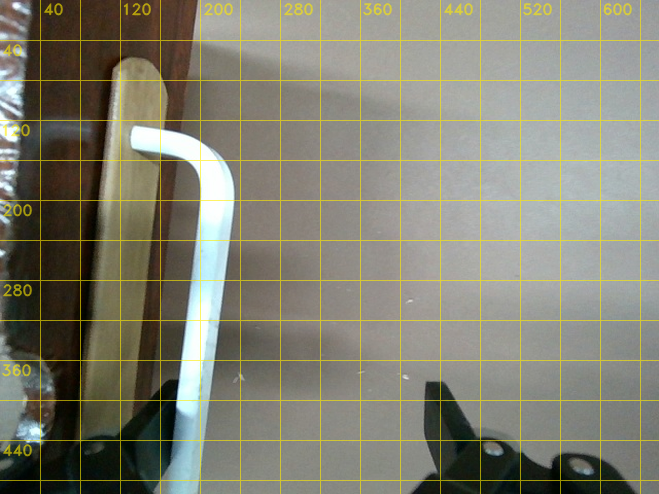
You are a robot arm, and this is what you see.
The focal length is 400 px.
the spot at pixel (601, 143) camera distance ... 27 cm.
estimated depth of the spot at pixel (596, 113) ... 27 cm.
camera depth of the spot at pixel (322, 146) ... 28 cm.
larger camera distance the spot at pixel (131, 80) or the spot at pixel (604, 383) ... The spot at pixel (604, 383).
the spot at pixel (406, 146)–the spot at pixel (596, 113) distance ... 13 cm.
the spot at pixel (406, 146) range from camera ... 27 cm.
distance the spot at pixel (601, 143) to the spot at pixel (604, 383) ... 17 cm.
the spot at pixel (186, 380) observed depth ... 13 cm.
